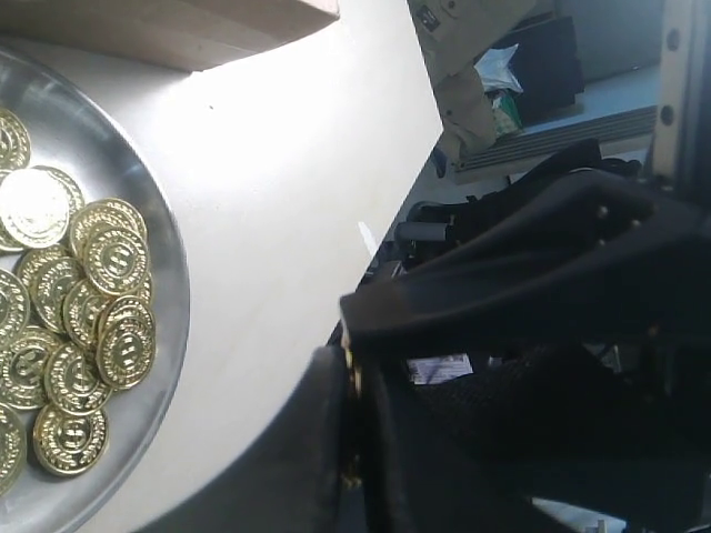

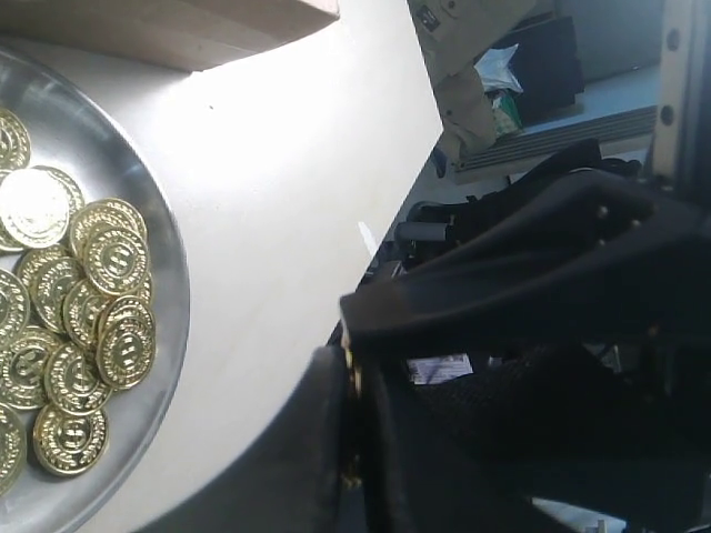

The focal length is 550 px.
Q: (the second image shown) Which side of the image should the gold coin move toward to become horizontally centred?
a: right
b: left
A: a: right
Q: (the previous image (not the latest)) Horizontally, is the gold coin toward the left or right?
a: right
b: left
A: b: left
